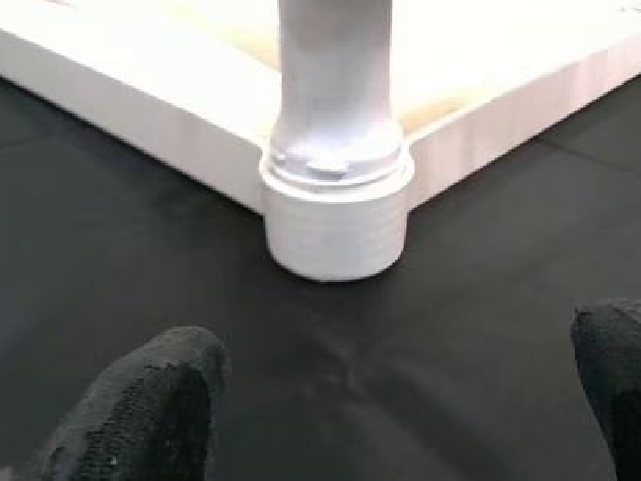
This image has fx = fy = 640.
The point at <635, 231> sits 29.1 cm from the camera.
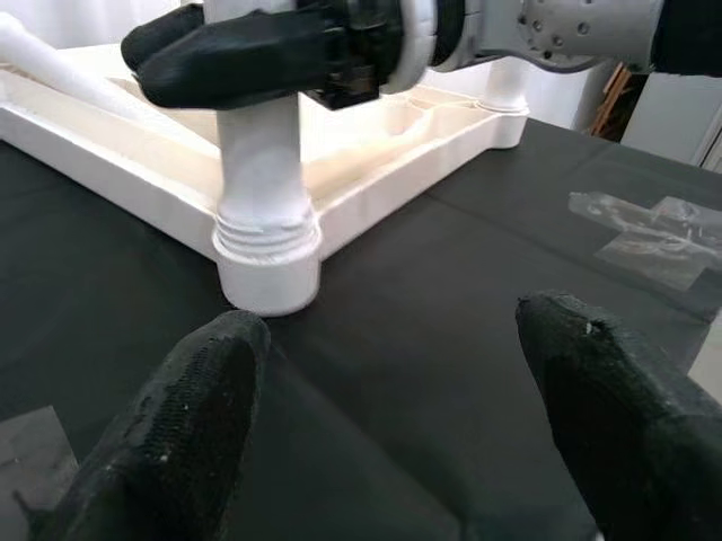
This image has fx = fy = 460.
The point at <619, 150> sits 54.0 cm from the camera.
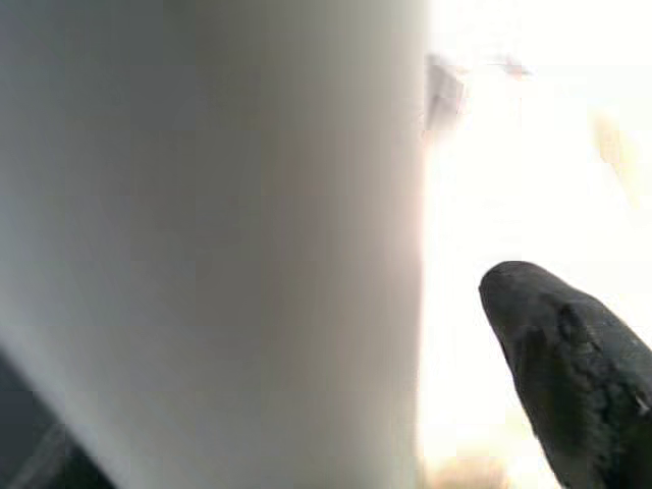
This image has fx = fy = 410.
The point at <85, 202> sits 6.1 cm from the camera.
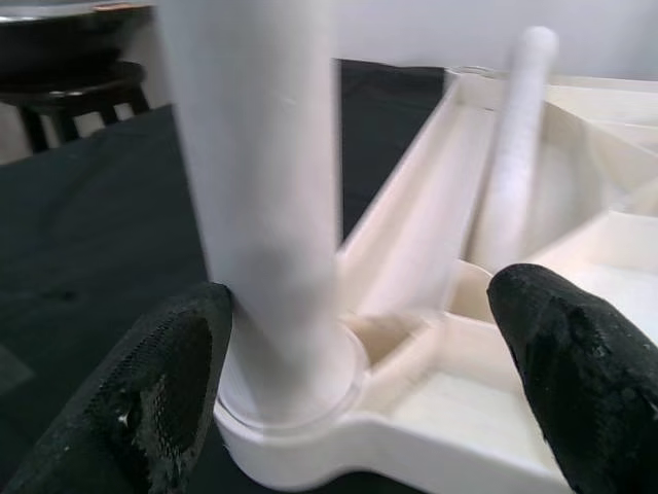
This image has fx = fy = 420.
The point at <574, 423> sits 6.8 cm from the camera.
